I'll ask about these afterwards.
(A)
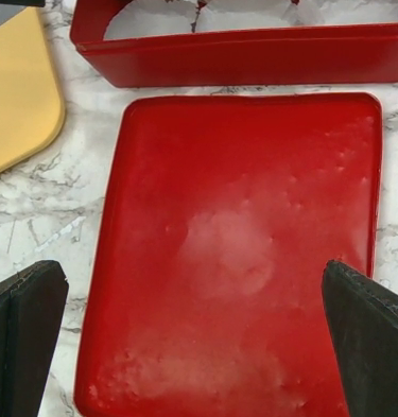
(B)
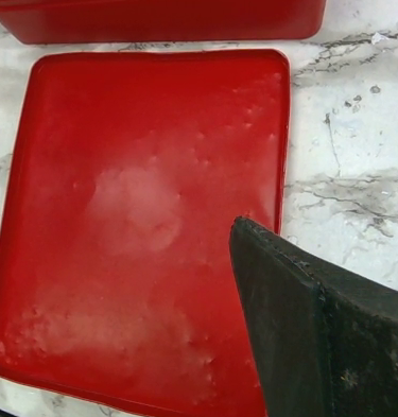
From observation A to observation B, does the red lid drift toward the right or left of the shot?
left
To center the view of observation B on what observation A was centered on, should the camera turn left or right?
left
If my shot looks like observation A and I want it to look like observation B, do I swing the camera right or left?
right
